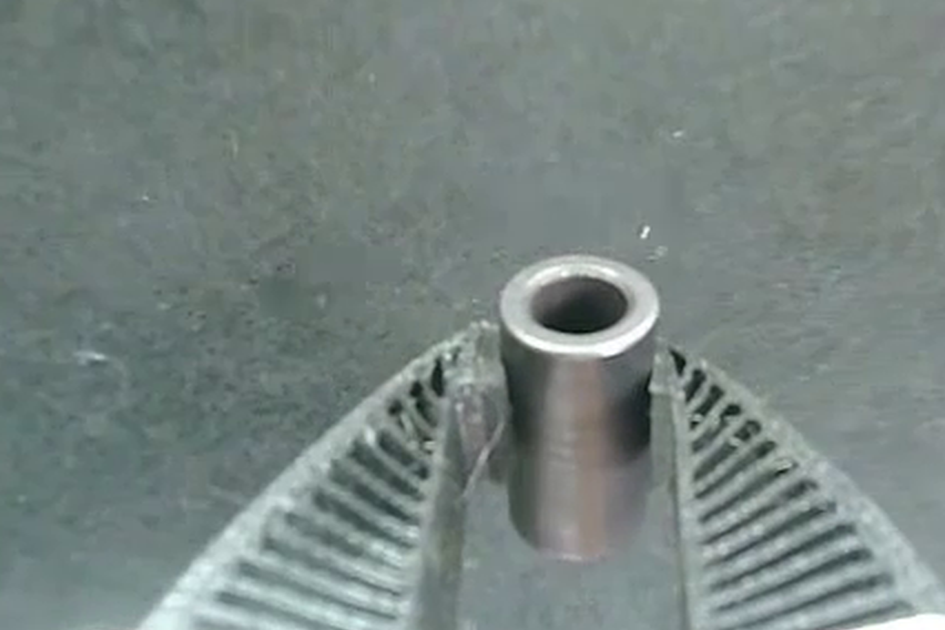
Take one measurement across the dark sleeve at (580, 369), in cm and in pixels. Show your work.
Actual size ≈ 4.0 cm
Edges: (580, 256), (580, 560)
Apparent size = 560 - 256 = 304 px
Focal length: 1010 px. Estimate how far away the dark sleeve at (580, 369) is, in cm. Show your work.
Distance from the camera = focal length · actual size / apparent size = 1010 · 4.0 / 304 = 13.3 cm
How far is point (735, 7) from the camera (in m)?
0.194
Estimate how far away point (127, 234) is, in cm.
15.8
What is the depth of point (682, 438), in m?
0.109
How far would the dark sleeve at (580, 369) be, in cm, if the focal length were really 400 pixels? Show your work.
Distance from the camera = focal length · actual size / apparent size = 400 · 4.0 / 304 = 5.3 cm
